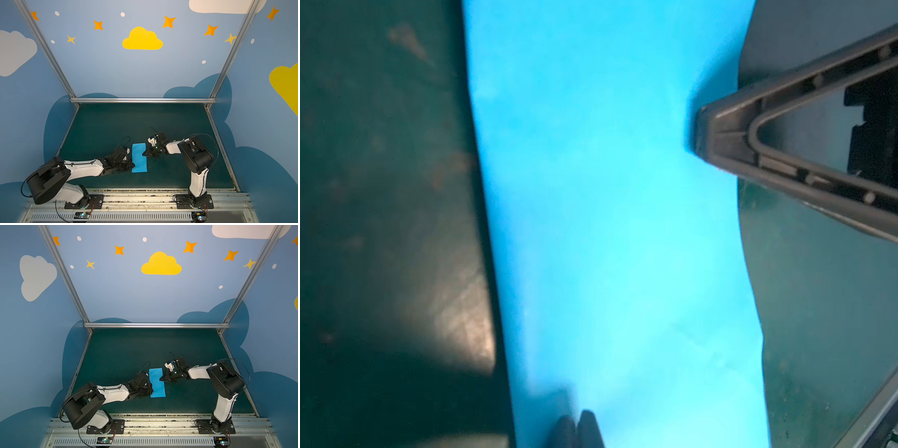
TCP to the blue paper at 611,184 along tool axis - 2.4 centimeters
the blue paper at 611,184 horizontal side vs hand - right
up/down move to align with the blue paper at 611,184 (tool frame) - up: 5.3 centimeters
